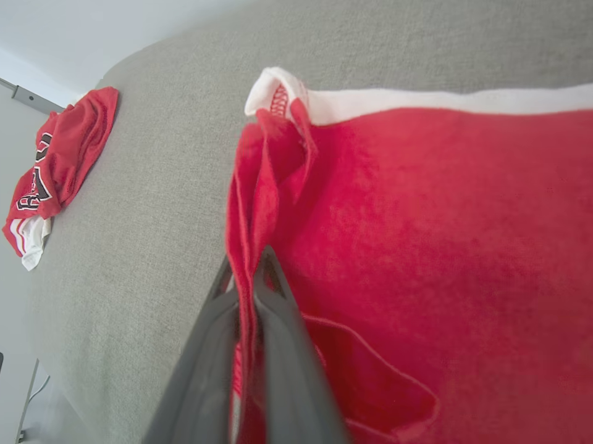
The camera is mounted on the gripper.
the depth at point (55, 34)?
657 mm

How distant is point (55, 34) from point (454, 232)?
926 mm

Report the depth value at point (8, 108).
808 mm

What's the depth of point (569, 137) in this frame?
126 mm

Could you figure out which of point (183, 201) and point (454, 232) is farther away?
point (183, 201)

